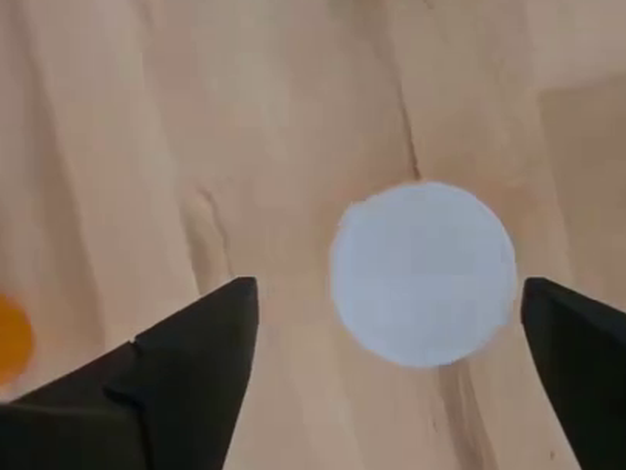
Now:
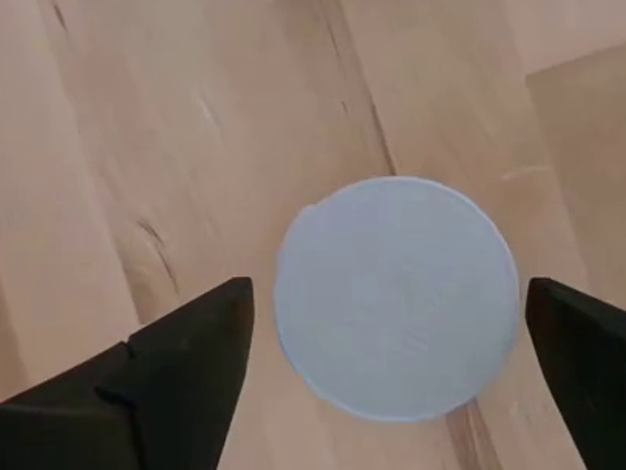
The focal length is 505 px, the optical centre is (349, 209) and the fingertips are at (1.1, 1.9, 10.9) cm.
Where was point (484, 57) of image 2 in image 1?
[504, 74]
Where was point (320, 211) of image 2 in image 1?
[365, 210]
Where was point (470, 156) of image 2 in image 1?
[484, 161]
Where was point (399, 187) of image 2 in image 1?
[429, 193]
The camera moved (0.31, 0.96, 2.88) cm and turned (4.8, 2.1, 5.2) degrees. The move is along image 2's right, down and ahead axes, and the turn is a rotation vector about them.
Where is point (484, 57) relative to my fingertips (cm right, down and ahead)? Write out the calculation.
In image 1: (504, 74)
Lens distortion: small
Without the rotation = (504, 74) rotated by (-4.8, -2.1, -5.2) degrees = (471, 107)
Shift in y = 107 − 57 = 50 px
Pixels from centre = 107 − 209 = -102 px
Depth = (focal length × move down − pixels from centre × move ahead) / shift = (505 × 0.96 − (-102) × 2.88) / 50 = (484.8 − (-293.76)) / 50 = 778.56 / 50 = 15.6 cm
Right of the camera = (x − centre x) × depth / focal length = (484 − 349) × 15.6 / 505 = 4.2 cm
Down from the camera = (y − centre y) × depth / focal length = (57 − 209) × 15.6 / 505 = -4.7 cm
From the fingertips = (right, down, depth) − fingertips = (4.2, -4.7, 15.6) − (1.1, 1.9, 10.9) = (3.1, -6.6, 4.7) cm
Between the fingers? no
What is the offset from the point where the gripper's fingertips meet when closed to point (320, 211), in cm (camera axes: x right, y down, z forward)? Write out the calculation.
In image 1: (365, 210)
Lens distortion: small
Without the rotation = (365, 210) rotated by (-4.8, -2.1, -5.2) degrees = (348, 252)
Shift in y = 252 − 211 = 41 px
Pixels from centre = 252 − 209 = 43 px
Depth = (focal length × move down − pixels from centre × move ahead) / shift = (505 × 0.96 − 43 × 2.88) / 41 = (484.8 − 123.84) / 41 = 360.96 / 41 = 8.8 cm
Right of the camera = (x − centre x) × depth / focal length = (320 − 349) × 8.8 / 505 = -0.5 cm
Down from the camera = (y − centre y) × depth / focal length = (211 − 209) × 8.8 / 505 = 0.0 cm
From the fingertips = (right, down, depth) − fingertips = (-0.5, 0.0, 8.8) − (1.1, 1.9, 10.9) = (-1.6, -1.9, -2.1) cm
Between the fingers? no
